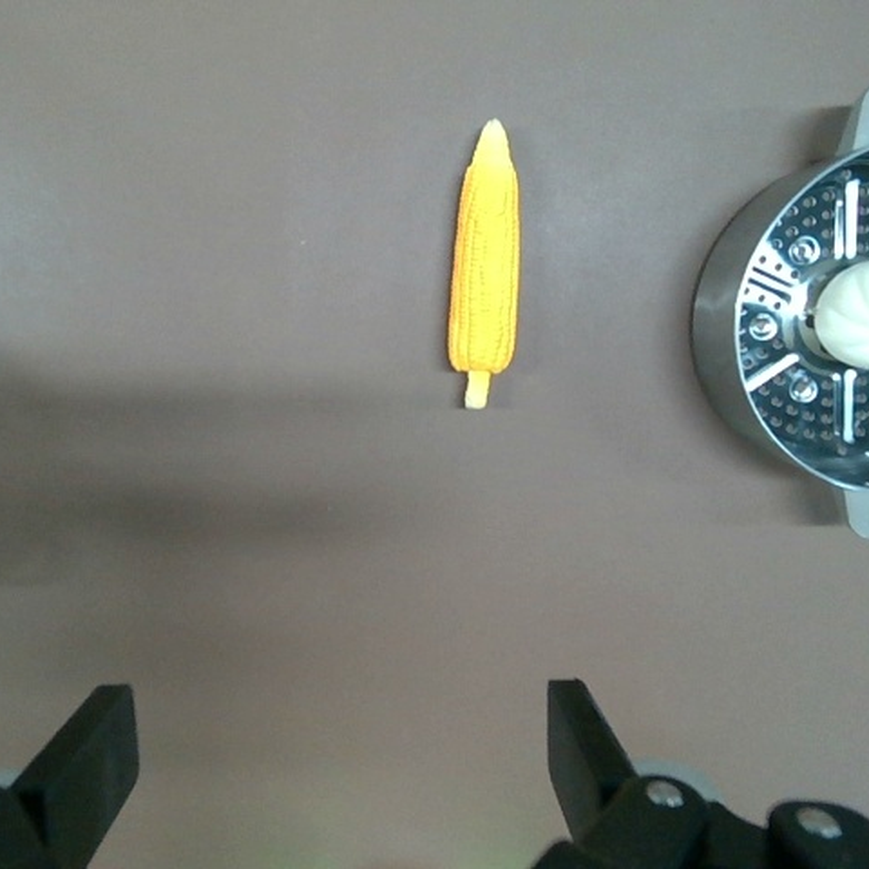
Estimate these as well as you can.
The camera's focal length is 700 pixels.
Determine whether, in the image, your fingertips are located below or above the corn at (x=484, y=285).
The fingertips appear below the corn at (x=484, y=285) in the image.
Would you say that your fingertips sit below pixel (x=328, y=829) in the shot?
No.
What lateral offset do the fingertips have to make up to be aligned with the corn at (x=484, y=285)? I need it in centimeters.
Maybe 8.3 cm right.
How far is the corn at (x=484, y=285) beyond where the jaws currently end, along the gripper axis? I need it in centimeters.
Approx. 36.3 cm.
